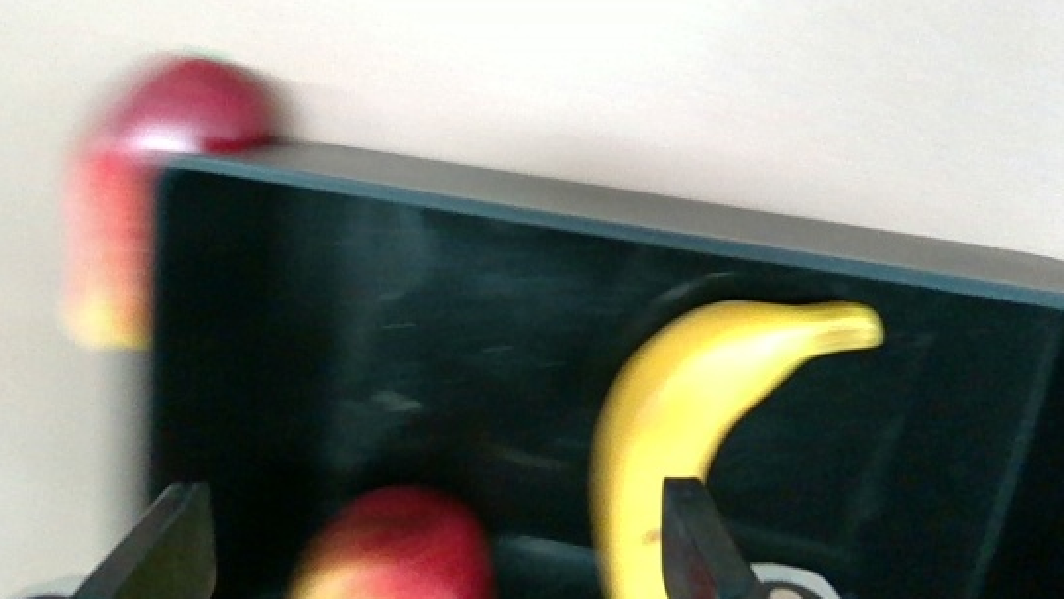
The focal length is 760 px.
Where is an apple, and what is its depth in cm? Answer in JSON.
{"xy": [389, 594], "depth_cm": 28.2}
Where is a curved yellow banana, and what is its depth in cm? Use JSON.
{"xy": [703, 372], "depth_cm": 27.9}
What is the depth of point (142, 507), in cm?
26.1
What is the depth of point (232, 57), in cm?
30.8
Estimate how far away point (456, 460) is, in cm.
33.6
